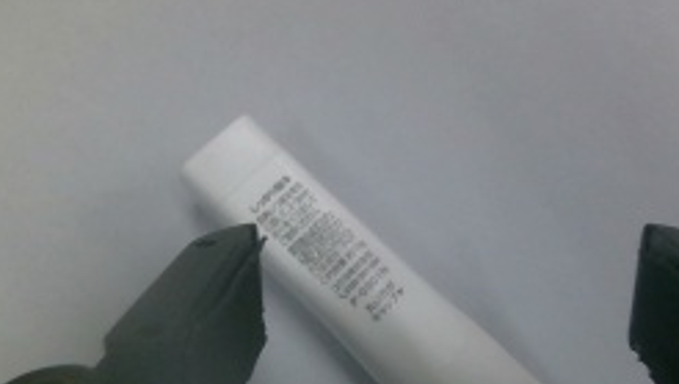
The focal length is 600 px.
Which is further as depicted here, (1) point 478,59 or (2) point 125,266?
(1) point 478,59

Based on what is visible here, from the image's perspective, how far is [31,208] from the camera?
0.468 ft

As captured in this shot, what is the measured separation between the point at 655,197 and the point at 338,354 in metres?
0.09

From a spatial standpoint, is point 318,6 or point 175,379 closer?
point 175,379

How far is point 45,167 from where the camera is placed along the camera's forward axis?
0.15m

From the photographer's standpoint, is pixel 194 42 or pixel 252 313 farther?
pixel 194 42

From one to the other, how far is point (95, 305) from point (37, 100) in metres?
0.05

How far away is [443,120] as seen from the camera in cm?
15.5

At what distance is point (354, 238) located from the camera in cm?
12.2

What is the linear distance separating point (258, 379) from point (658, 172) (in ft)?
0.38

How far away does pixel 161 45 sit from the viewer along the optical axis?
0.16 metres

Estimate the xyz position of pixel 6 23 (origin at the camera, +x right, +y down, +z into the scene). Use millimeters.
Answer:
(-81, -41, 157)

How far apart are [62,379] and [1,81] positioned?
0.11 meters

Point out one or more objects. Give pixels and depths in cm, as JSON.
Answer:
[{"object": "white tube", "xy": [362, 291], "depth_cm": 11.9}]

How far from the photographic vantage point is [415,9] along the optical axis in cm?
16.4

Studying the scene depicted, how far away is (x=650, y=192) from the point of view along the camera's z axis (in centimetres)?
15.2

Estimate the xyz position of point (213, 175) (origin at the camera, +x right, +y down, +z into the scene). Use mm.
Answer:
(-25, -3, 126)

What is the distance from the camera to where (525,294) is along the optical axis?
141 millimetres
